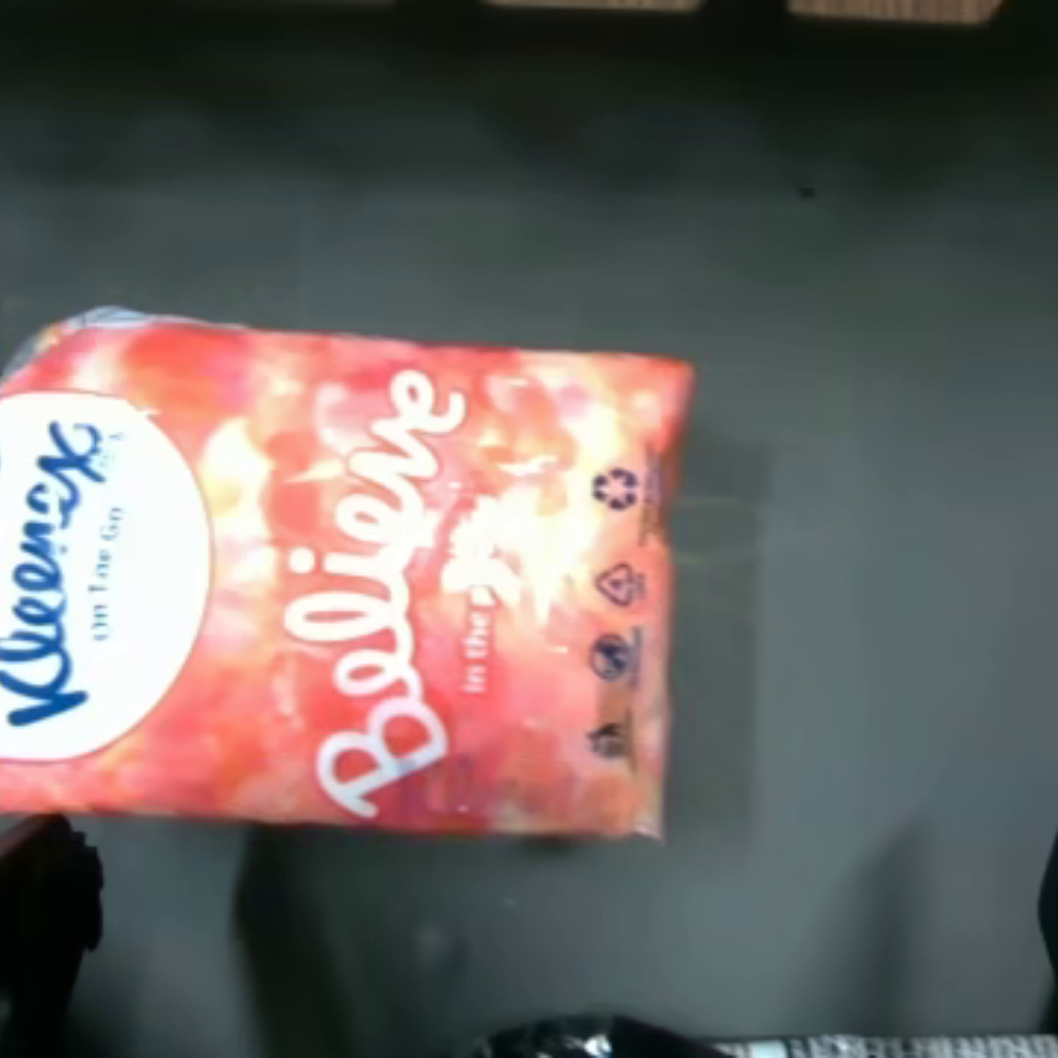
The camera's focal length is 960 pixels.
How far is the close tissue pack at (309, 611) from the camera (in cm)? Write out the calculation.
Physical size ~ 5.0 cm
Endpoints: (295, 821), (328, 335)
Apparent size = sqrt((328 - 295)**2 + (821 - 335)**2) = 487 px
Distance = focal length * physical size / apparent size = 960 * 5.0 / 487 = 9.9 cm
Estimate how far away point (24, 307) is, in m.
0.126
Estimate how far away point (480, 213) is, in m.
0.132
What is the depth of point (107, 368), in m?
0.097
